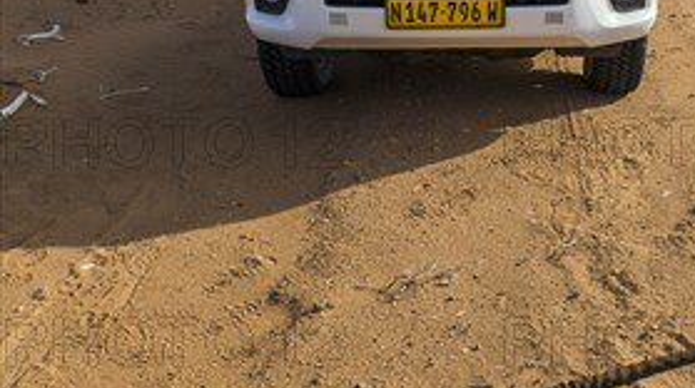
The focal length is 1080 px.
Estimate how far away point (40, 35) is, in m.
6.885
